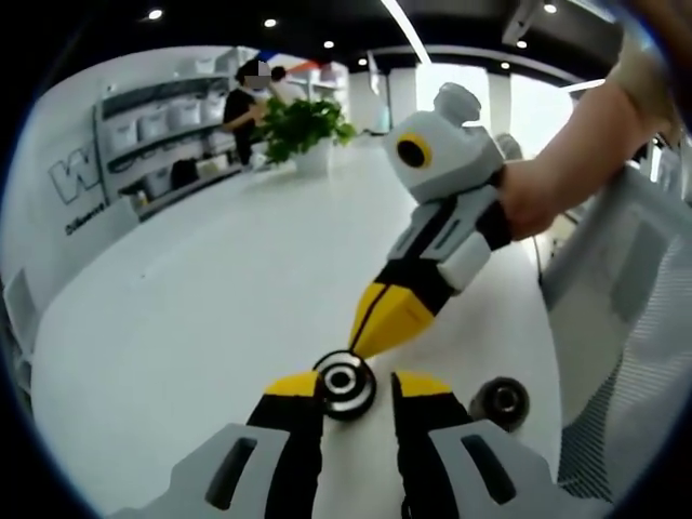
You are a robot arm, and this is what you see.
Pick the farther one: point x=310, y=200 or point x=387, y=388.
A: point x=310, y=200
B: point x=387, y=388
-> A
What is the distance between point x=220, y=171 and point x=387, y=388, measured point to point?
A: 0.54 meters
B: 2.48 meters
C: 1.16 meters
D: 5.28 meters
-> B
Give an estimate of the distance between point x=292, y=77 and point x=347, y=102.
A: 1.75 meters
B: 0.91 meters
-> A
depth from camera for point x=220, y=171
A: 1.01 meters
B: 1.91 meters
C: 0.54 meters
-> B
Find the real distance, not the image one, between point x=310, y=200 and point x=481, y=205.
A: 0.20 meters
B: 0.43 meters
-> B
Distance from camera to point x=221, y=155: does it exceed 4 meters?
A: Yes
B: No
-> B
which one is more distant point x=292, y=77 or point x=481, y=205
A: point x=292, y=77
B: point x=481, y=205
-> A
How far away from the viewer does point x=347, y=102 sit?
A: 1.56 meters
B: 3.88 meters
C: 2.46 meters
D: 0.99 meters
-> B
